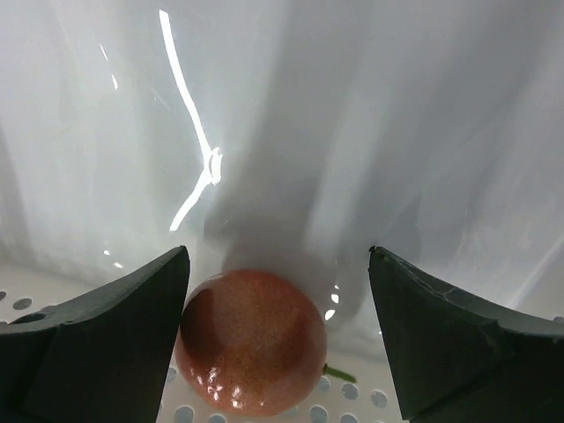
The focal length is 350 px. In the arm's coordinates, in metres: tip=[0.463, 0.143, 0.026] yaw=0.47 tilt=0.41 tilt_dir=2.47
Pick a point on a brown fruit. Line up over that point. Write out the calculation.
Brown fruit: pixel (251, 343)
Where the gripper would land: (280, 242)
Error right in the picture ≈ -0.004 m
Error up in the picture ≈ -0.018 m
Picture right, in the arm's axes = (cos(yaw), sin(yaw)) = (cos(0.47), sin(0.47)) = (0.892, 0.453)
Picture up, in the arm's axes = (-sin(yaw), cos(yaw)) = (-0.453, 0.892)
Move = error right · picture right + error up · picture up = -0.004 · (0.892, 0.453) + (-0.018) · (-0.453, 0.892) = (0.005, -0.018) m
Target = tip + move = (0.463, 0.143) + (0.005, -0.018) = (0.468, 0.125) m
Distance to move = √(0.005² + (-0.018)²) = 0.019 m
Lined up before the move (within 0.02 m)? 0.019 < 0.02, so yes
